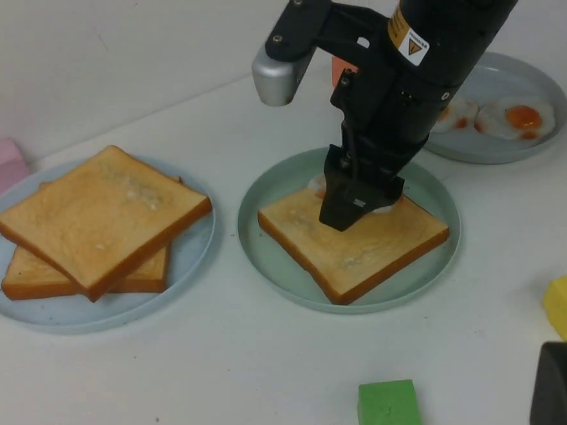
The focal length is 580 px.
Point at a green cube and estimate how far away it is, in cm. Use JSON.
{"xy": [387, 406], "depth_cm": 34.7}
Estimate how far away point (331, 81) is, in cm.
65.5
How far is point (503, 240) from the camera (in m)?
0.495
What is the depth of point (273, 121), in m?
0.599
